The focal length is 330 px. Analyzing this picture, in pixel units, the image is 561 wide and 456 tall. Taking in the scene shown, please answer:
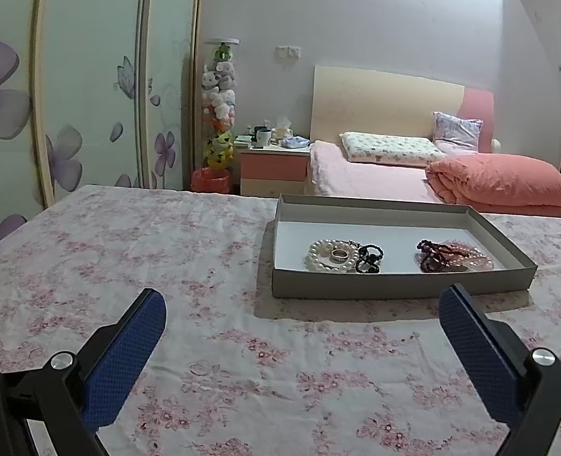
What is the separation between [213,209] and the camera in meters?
0.52

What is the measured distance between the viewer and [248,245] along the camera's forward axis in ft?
1.40

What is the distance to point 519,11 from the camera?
1798 mm

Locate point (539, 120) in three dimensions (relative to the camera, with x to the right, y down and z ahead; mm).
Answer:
(2345, -915, 2187)

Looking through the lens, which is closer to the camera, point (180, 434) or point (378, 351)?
point (180, 434)

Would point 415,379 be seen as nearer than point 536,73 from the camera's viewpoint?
Yes

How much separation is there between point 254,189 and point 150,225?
177.4 centimetres

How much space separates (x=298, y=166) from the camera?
211.3 centimetres

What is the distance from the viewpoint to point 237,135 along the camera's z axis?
2375 millimetres

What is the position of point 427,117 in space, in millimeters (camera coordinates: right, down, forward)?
(1102, -816, 2193)

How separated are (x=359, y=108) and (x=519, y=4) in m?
1.86

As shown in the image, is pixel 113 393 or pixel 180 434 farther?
pixel 180 434

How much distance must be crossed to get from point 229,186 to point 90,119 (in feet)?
3.99

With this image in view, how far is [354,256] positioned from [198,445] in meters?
0.28

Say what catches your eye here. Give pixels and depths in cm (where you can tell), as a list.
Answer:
- folded pink quilt (502, 179): 119.3 cm
- shallow grey tray (400, 283): 32.0 cm
- white pearl string (331, 257)
- nightstand (275, 168): 213.8 cm

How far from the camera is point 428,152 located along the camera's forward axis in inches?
75.34

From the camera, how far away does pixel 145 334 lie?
0.10m

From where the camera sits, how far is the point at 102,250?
383 mm
